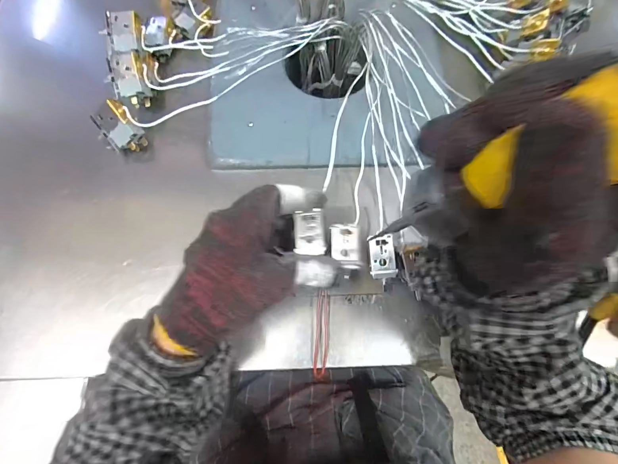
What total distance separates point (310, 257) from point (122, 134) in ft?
0.948

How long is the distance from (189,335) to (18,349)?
10.33 inches

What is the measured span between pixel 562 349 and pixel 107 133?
47.9cm

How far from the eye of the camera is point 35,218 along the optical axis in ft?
1.160

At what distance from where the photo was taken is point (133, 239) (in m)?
0.409

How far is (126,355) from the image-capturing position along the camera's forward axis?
0.208 m

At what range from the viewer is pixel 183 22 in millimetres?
445

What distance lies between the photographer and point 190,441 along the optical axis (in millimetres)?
239

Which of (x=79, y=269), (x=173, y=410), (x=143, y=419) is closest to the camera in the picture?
(x=143, y=419)

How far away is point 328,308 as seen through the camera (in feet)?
1.090

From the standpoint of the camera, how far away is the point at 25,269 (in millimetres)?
349

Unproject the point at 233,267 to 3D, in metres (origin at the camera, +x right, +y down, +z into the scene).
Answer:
(-0.052, 0.025, 0.219)

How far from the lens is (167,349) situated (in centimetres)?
21.3

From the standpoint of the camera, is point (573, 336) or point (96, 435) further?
point (96, 435)

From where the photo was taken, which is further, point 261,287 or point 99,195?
point 99,195

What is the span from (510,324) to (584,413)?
11.9cm

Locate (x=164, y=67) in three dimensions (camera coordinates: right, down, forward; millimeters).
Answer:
(-203, -229, 439)

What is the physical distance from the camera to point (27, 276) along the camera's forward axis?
13.76 inches

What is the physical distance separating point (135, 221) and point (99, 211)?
4.0 cm

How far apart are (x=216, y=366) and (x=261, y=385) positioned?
0.318 m

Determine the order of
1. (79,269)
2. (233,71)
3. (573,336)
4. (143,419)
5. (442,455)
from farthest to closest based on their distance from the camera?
(442,455)
(233,71)
(79,269)
(143,419)
(573,336)

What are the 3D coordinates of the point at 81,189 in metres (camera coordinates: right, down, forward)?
(-0.273, -0.051, 0.377)

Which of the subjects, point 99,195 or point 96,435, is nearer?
point 96,435
